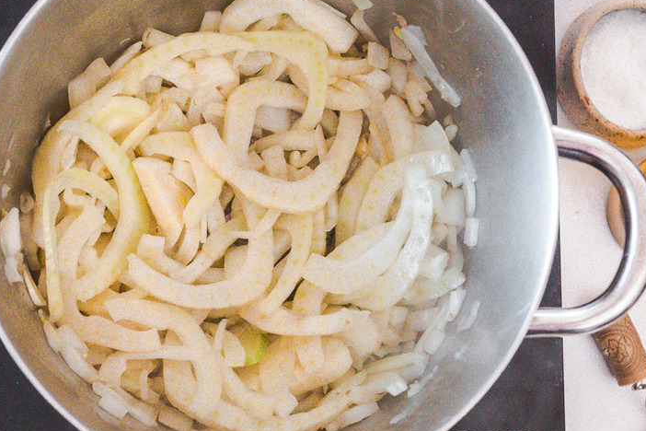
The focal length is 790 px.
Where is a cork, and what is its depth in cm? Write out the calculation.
Location: (624, 352)
Endpoints: (610, 325), (639, 380)
Size in the image = √((639 − 610)² + (380 − 325)²) = 62 px
True size ≈ 3.3 cm
Depth = focal length × true size ÷ size in the image = 790 × 3.3 ÷ 62 = 42.0 cm
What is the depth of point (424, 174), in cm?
36.5
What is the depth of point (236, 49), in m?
0.362
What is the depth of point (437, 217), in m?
0.369
